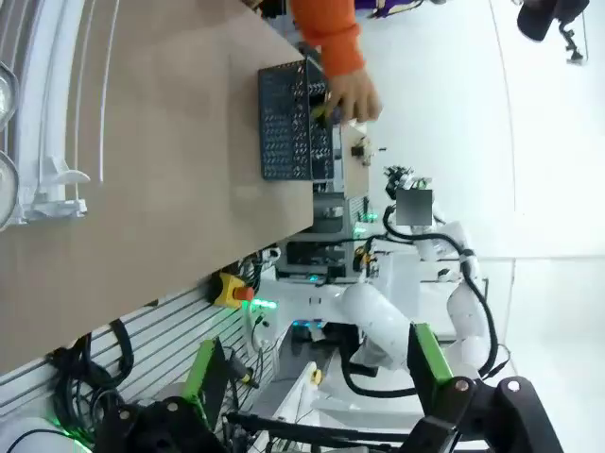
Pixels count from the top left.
[INFO] the surface at x=549, y=146 depth from viewpoint: 3.40m
[INFO] camera depth of the surface at x=427, y=77: 3.85m
[INFO] the surface at x=558, y=44 z-depth: 3.16m
